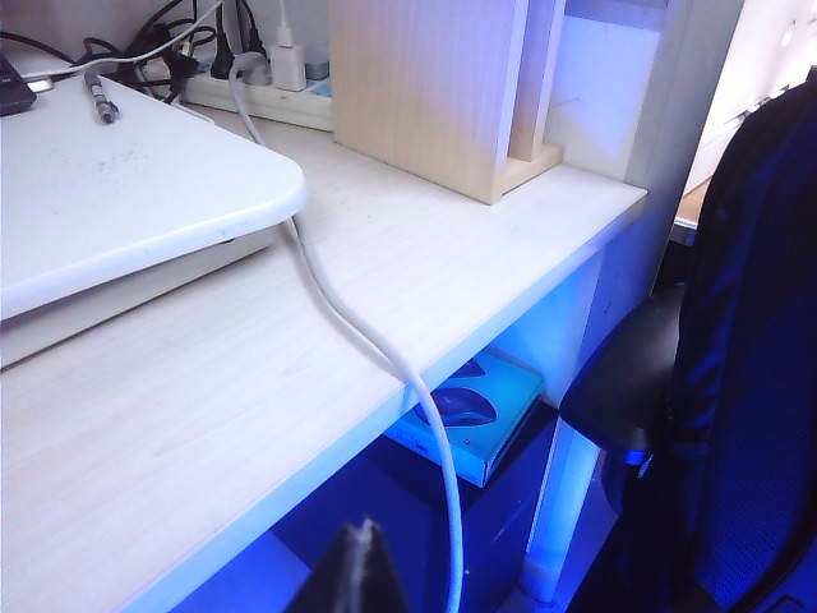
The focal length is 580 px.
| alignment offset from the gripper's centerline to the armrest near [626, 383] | Right by 16.6cm and down by 18.9cm. |
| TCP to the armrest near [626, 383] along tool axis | 30.1cm. |
